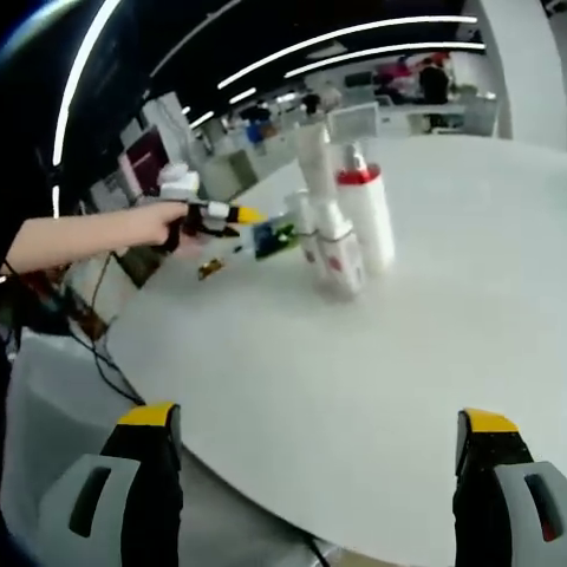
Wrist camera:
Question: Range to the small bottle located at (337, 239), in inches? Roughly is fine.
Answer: ~9 inches.

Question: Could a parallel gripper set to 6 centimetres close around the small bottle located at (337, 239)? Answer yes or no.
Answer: Yes.

